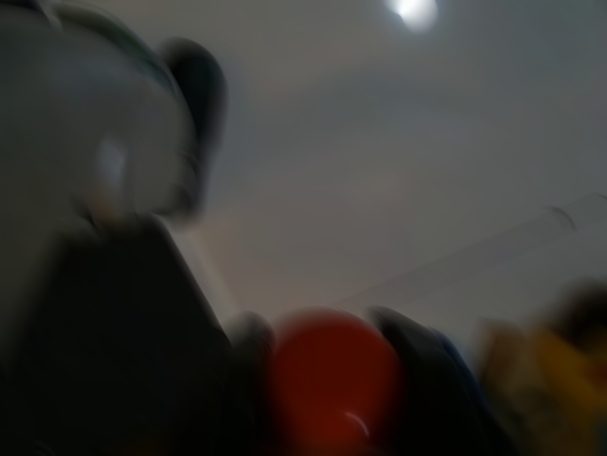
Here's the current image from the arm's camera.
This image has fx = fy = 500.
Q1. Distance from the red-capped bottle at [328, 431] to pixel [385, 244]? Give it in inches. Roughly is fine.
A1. 24 inches

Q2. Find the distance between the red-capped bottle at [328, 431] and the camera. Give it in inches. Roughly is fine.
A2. 3 inches

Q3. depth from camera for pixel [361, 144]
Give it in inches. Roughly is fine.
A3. 25 inches

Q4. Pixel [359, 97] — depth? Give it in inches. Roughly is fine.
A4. 24 inches

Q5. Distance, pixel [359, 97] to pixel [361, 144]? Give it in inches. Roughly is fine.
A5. 2 inches

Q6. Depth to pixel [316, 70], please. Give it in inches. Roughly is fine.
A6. 23 inches

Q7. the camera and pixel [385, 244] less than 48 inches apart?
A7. Yes

